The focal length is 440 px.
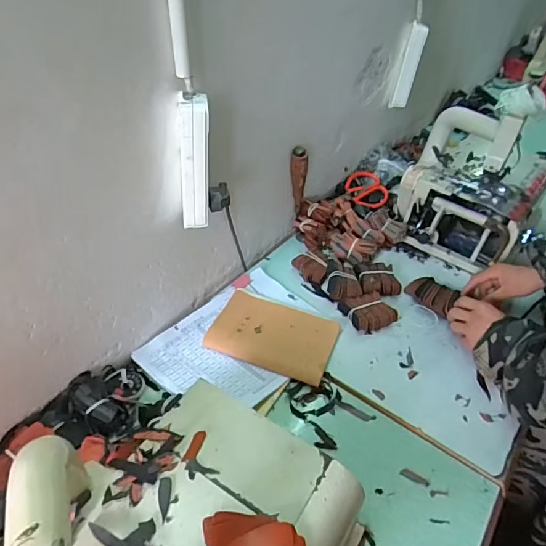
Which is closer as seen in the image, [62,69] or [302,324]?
[62,69]

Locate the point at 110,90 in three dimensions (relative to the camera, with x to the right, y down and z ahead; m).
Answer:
(-0.170, -0.190, 0.461)

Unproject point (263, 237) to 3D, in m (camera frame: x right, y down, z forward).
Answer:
(-0.019, -0.072, 0.898)

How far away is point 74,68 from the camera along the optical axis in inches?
16.45

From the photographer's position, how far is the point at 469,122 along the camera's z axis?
2.830ft

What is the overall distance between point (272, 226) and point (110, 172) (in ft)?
1.42

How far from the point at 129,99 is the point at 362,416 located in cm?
53.0

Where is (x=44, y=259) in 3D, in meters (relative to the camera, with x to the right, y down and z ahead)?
(-0.257, -0.016, 0.496)

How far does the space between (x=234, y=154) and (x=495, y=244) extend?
529 millimetres

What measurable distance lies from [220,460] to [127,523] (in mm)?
102

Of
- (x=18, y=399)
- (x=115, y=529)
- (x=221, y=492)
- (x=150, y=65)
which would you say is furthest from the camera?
(x=18, y=399)

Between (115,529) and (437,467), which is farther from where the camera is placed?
(437,467)

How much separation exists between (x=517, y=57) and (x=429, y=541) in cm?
195.0

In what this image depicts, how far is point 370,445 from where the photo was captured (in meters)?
0.63

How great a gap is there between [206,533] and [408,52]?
3.131ft

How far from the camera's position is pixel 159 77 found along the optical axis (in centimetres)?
49.9

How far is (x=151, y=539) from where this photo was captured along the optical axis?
1.311ft

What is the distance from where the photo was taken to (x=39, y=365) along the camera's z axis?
56.7cm

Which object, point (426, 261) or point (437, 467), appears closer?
point (437, 467)

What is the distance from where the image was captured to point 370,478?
23.42 inches

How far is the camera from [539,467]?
732mm

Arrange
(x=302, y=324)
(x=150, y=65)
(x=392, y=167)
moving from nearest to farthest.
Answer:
(x=150, y=65), (x=302, y=324), (x=392, y=167)

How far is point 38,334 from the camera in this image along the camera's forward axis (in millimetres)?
540
